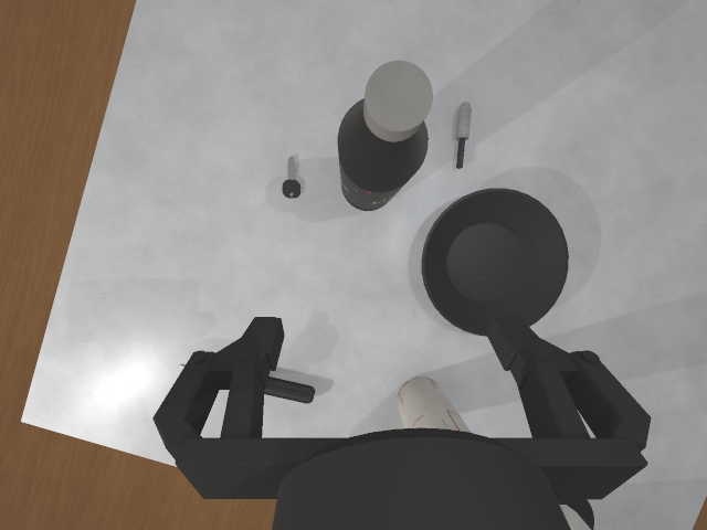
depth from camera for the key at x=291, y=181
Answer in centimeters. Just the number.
29.8
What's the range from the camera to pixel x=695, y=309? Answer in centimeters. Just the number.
32.2
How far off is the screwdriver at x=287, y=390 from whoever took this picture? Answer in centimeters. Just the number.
29.8
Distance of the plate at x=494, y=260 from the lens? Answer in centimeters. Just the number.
30.8
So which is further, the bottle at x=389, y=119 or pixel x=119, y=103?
pixel x=119, y=103
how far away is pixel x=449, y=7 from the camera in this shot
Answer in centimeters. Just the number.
29.3
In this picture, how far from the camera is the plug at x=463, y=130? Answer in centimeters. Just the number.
28.9
